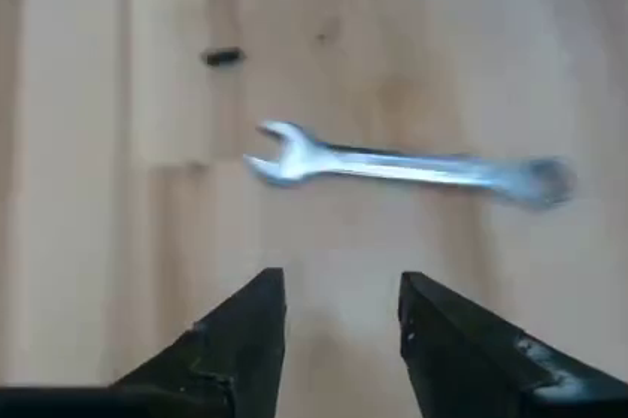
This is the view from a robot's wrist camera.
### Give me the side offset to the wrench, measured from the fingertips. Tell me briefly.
34 mm right to line up with the wrench.

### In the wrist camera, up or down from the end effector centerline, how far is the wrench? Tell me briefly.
Looks like 6 mm up.

